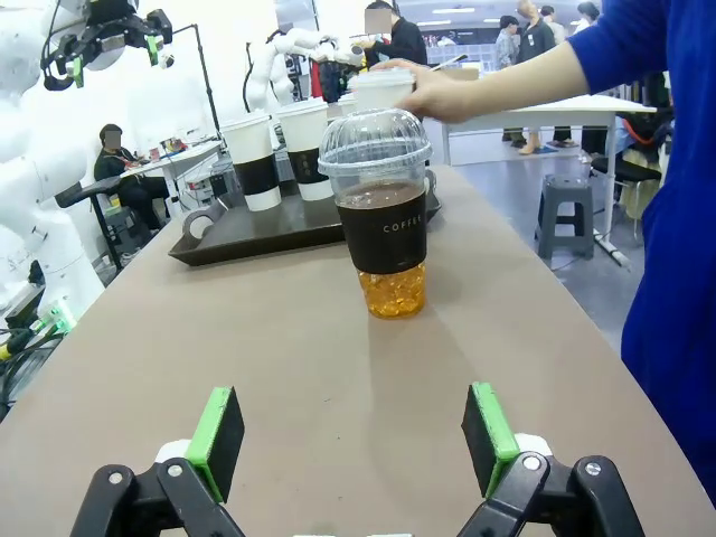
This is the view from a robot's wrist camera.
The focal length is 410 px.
Tell me the distance between the camera and the spot at [423, 412]. Tell me briefly.
Estimated at 26 centimetres.
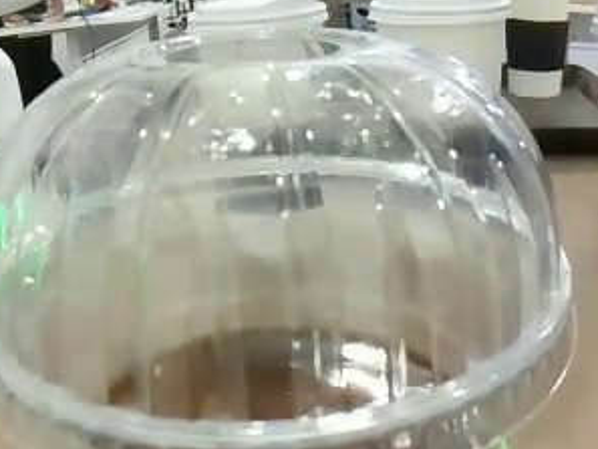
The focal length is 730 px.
Tell me the distance between the camera and the spot at [266, 319]. Tell me briefly.
Estimated at 9 centimetres.
